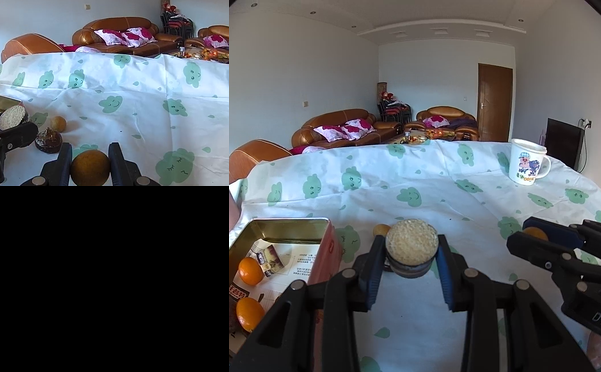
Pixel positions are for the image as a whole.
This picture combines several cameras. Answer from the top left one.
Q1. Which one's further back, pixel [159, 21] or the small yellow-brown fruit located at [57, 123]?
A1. Pixel [159, 21].

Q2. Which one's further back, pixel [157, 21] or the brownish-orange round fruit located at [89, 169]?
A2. Pixel [157, 21].

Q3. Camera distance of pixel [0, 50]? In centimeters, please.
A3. 200.8 centimeters.

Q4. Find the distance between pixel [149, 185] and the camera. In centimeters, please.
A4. 7.2 centimeters.

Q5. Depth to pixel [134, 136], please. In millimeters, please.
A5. 246 millimeters.

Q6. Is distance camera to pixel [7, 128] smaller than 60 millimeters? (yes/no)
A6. No.

